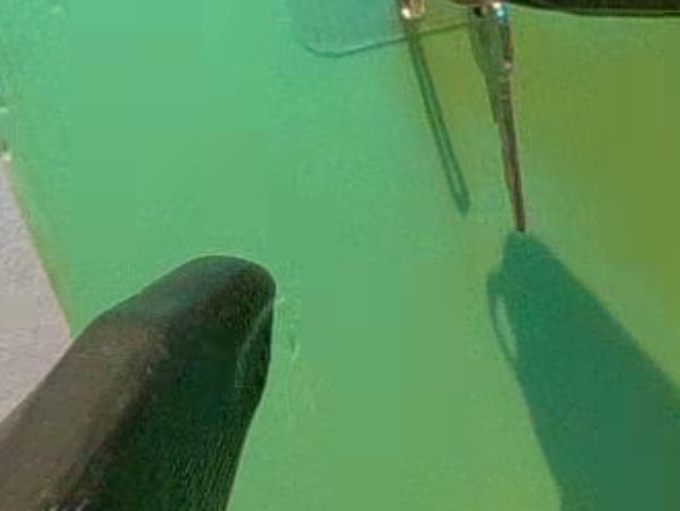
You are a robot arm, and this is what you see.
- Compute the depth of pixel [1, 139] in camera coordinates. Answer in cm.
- 20.5 cm
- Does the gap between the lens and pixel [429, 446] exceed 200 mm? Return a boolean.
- true
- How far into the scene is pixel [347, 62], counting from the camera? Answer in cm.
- 20.9 cm
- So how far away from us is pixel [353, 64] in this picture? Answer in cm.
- 20.9 cm
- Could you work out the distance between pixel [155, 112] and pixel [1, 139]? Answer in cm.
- 3.4 cm
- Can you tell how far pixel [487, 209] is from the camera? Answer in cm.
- 22.5 cm
